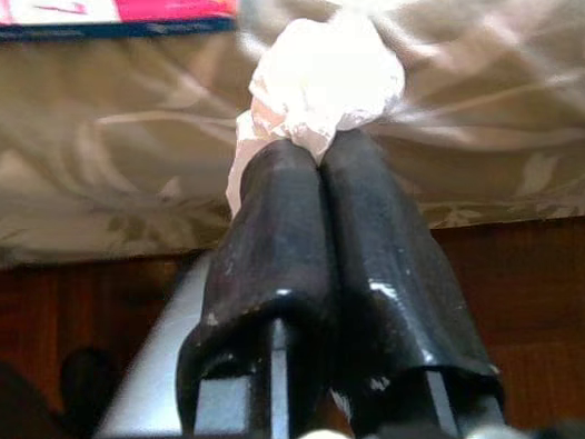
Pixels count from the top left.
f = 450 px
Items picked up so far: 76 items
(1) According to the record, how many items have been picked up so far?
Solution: 76 items
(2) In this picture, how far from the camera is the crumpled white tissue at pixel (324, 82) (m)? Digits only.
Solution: 0.089
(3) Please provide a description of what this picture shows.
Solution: A black two-fingered gripper grasps a crumpled, whitish, tissue-like item in front of a shiny beige patterned fabric, with a reddish-brown wooden surface visible below.
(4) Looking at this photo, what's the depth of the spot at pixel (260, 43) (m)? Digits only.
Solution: 0.189
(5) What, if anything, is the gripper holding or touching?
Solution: A crumpled, whitish, tissue-like item
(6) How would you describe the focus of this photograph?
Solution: Somewhat soft and blurry
